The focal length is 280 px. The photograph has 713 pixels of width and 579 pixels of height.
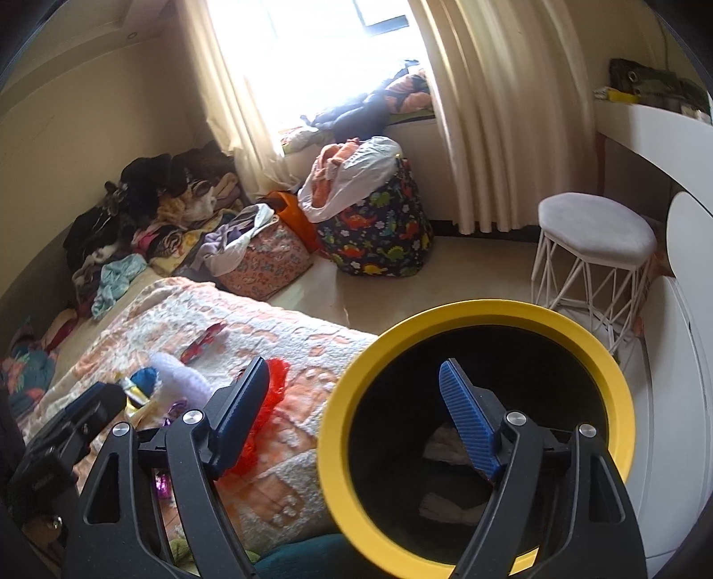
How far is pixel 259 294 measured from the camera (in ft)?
4.778

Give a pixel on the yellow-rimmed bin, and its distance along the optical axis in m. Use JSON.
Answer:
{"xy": [401, 401], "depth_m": 0.278}

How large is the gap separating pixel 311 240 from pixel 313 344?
1429 millimetres

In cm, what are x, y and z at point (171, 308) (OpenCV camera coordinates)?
(-44.7, 4.0, 55.6)

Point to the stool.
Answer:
(595, 258)

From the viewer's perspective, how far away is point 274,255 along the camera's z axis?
4.702 feet

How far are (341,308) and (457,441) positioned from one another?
932mm

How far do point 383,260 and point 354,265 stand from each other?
6.21 inches

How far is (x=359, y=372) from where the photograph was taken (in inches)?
9.88

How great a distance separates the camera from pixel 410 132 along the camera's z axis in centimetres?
113.7

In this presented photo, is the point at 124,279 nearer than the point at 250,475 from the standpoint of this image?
No

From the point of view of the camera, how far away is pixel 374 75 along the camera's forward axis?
1.222 meters

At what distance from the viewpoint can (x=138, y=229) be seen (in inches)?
51.29

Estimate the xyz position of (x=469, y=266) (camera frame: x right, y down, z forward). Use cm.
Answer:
(52.8, -11.7, 118.2)

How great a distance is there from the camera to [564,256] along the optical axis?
3.262 ft

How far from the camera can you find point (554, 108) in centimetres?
61.9

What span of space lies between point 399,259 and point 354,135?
685mm

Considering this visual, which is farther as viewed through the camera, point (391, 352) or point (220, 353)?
point (220, 353)

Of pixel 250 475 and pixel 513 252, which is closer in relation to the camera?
pixel 250 475
